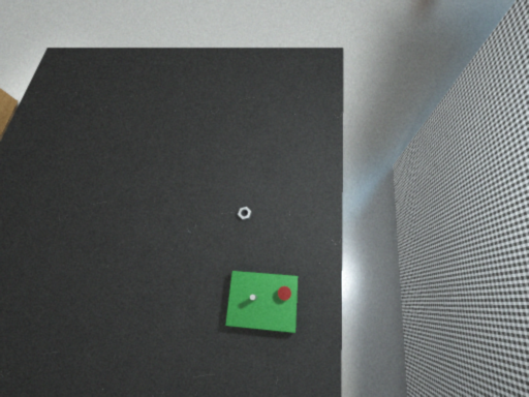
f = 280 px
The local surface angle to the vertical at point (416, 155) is 0 deg.
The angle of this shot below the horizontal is 69 deg.
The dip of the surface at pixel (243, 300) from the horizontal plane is 0 deg.
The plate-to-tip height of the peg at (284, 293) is 2 cm.
